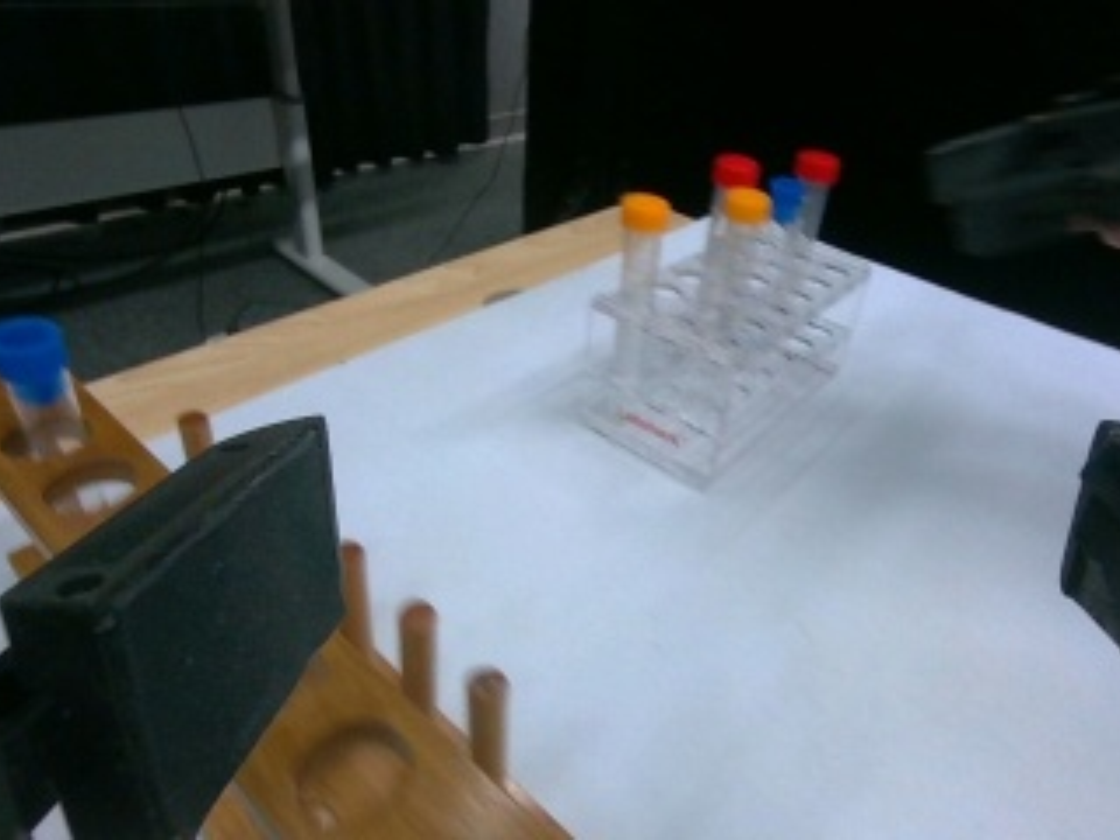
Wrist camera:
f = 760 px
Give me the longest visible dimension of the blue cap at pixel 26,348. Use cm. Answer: At full length, the blue cap at pixel 26,348 measures close to 2.3 cm.
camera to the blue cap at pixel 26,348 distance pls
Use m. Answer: Seen from the camera, the blue cap at pixel 26,348 lies at a depth of 0.194 m.
